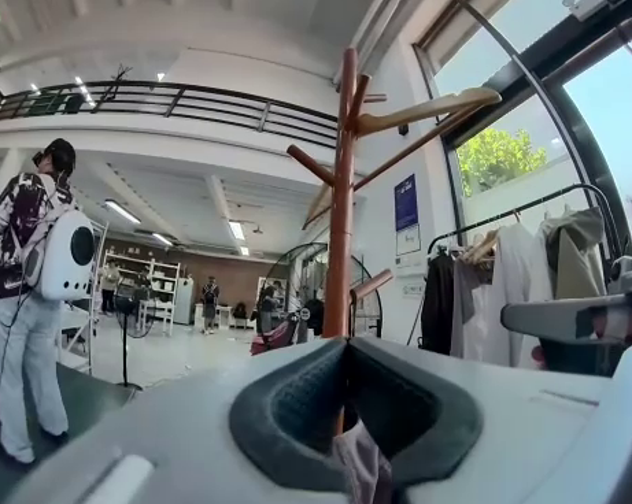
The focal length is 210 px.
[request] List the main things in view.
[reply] wooden coat stand, wooden hanger, clothes rail with garments, people, standing fan, shelves, railing, windows, wall poster
[request] From this vantage point, how far off is point (328, 173) in inches? Just the number.
[reply] 11.4
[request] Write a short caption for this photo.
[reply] Gripper beside a coat rack in a bright workshop
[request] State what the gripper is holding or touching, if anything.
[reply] A piece of greyish-pink fabric is at the gripper's jaws, though it's not clear whether it is firmly held.
[request] which is nearer, point (512, 130) or point (339, 51)
[reply] point (512, 130)
[request] So how far away from us is the rack pole at (343, 193) in this picture in inches? Just the number.
[reply] 11.2
[request] Compute the depth of point (440, 282) in camera coordinates. Answer in inches. Just the number.
[reply] 35.8
